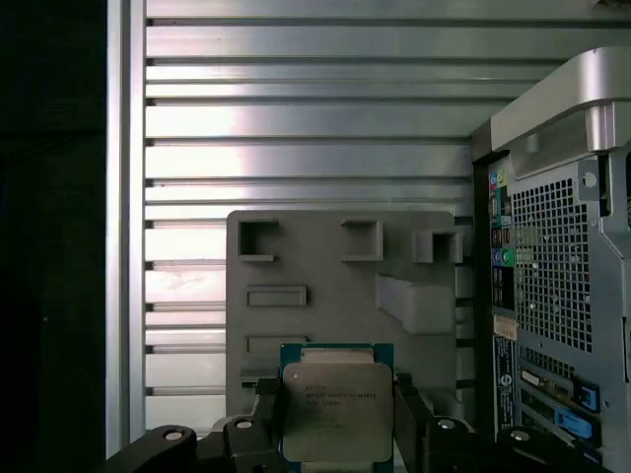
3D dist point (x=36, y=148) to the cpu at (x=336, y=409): 140.4 centimetres
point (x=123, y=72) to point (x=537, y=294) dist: 41.8 centimetres
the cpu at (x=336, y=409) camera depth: 15.0 centimetres
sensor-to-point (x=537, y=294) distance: 29.2 centimetres
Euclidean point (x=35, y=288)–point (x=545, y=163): 139.2 centimetres
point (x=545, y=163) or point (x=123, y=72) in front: point (x=545, y=163)
